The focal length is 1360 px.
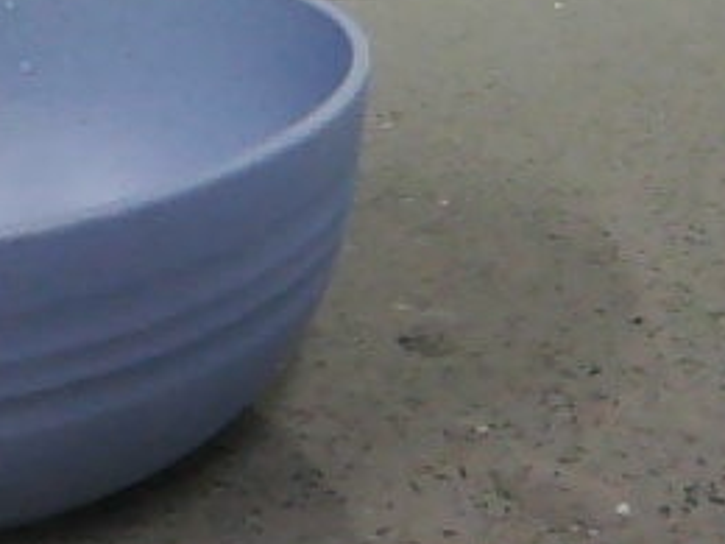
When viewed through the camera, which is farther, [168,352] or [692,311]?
[692,311]

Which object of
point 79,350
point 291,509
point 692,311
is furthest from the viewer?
point 692,311

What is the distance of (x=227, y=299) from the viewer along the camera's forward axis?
203mm

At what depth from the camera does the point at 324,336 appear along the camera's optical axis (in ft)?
0.98

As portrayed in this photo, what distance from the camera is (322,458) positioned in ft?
0.84

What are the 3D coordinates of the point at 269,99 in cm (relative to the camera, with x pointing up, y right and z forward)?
(3.7, -2.0, 29.3)

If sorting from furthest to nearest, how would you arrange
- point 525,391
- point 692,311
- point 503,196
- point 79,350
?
point 503,196 → point 692,311 → point 525,391 → point 79,350

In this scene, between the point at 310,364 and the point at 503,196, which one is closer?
the point at 310,364

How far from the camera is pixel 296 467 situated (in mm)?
255

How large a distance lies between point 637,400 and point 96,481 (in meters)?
0.11

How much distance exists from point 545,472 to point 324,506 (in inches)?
1.62

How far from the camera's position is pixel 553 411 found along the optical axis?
268mm

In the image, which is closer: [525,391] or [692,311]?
[525,391]

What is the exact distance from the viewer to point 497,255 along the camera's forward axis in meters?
0.33

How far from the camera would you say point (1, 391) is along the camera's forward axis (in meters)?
0.19

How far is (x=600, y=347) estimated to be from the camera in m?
0.29

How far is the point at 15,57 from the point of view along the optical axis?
1.024ft

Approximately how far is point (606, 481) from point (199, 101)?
0.12 metres

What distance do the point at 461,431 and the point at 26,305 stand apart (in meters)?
0.11

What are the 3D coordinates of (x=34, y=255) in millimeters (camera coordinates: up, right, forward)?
(2, -43, 180)

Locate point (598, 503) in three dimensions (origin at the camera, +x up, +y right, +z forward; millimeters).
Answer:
(-41, 42, 241)

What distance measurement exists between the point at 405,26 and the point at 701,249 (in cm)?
20.6

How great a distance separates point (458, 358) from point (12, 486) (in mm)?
109
